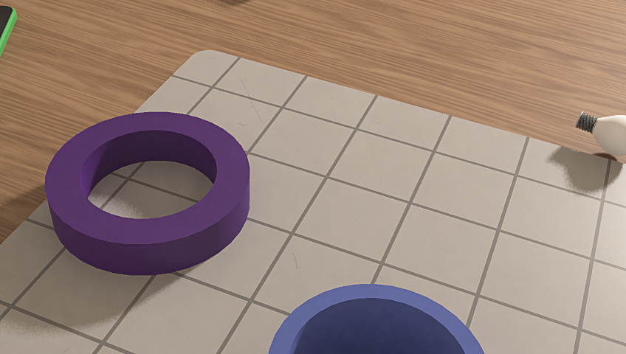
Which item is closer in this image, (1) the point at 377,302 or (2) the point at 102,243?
(1) the point at 377,302

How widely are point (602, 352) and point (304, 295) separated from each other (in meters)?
0.153

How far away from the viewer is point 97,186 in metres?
0.457

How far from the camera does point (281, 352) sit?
0.318 m

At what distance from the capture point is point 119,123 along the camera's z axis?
46.5 centimetres

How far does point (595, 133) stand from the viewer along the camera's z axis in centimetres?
50.2

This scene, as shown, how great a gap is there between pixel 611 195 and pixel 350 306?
0.719 ft

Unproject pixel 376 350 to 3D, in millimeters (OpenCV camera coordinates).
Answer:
(31, 83, 367)

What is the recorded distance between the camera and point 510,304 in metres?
0.406

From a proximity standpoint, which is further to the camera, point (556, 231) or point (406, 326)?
point (556, 231)

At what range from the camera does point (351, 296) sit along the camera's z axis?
0.342 m

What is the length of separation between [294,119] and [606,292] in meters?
0.224

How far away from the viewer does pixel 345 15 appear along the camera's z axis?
0.630m

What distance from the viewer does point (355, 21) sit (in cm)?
62.4

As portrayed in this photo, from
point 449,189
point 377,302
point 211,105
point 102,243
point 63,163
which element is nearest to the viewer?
point 377,302

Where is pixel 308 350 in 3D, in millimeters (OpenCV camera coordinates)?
(-2, 79, 347)

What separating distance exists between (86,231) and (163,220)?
0.039 m

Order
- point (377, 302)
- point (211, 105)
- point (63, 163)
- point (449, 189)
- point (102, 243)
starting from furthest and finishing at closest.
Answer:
point (211, 105) → point (449, 189) → point (63, 163) → point (102, 243) → point (377, 302)

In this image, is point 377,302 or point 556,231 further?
point 556,231

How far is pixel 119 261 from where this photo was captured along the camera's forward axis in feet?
1.314

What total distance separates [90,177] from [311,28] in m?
0.240

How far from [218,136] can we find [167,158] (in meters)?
0.039

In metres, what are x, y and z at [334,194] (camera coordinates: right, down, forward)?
(0.013, 0.010, 0.463)
